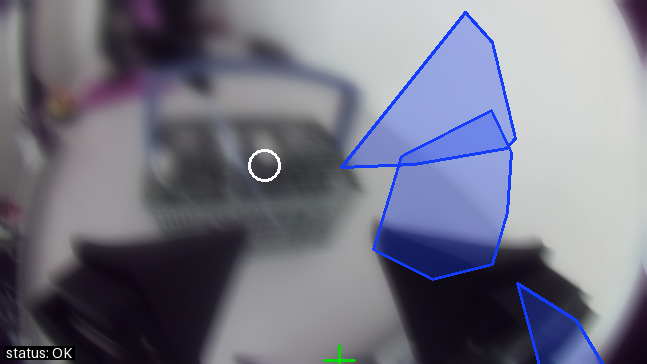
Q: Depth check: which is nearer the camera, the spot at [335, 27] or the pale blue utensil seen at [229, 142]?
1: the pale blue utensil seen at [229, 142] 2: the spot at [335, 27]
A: 1: the pale blue utensil seen at [229, 142]
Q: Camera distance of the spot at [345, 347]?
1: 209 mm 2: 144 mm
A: 1: 209 mm
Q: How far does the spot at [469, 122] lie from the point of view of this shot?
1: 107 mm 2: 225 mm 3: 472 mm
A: 3: 472 mm
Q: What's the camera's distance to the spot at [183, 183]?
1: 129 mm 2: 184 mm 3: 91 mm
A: 2: 184 mm
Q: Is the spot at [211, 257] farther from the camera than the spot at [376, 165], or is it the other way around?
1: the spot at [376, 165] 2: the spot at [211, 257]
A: 1: the spot at [376, 165]
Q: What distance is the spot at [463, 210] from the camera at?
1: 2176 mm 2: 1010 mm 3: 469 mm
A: 3: 469 mm
